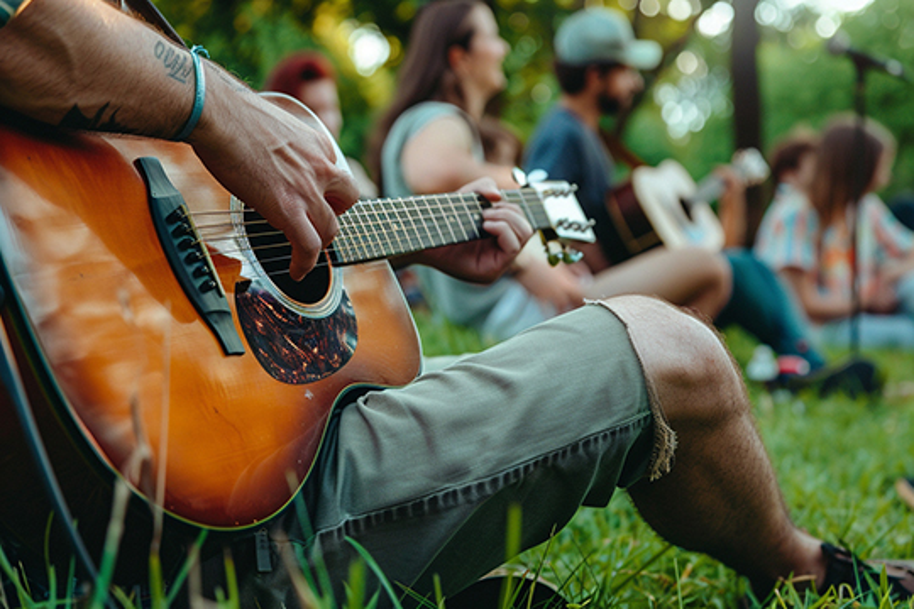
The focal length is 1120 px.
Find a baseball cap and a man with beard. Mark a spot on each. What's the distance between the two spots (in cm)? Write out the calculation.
Baseball cap: at (603, 41), depth ≈ 299.2 cm
Man with beard: at (589, 166), depth ≈ 285.5 cm
Offset in the image plane ≈ 35.6 cm
Depth offset = 299.2 − 285.5 = 13.7 cm
Distance = √(offset in the image plane² + depth offset²) = √(35.6² + 13.7²) = 38.1 cm
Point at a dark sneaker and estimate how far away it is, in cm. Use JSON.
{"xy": [840, 379], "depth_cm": 283.5}
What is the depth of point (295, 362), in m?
1.499
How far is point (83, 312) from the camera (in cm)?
138.2
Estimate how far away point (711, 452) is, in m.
1.528
